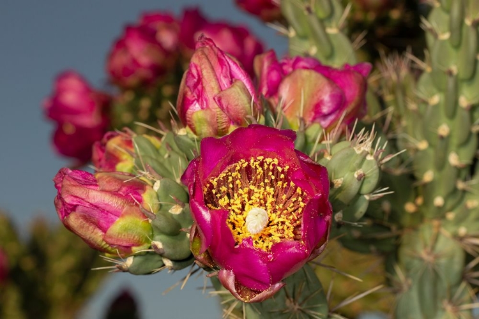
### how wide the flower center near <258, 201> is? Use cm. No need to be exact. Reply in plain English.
It's about 3 centimeters across.

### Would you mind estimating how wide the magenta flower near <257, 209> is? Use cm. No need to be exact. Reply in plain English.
Just about 5 centimeters.

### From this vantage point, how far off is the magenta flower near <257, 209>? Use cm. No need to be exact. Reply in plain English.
I'd say 30 centimeters.

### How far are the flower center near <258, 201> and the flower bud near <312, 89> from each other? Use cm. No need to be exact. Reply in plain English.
About 6 centimeters, straight-line.

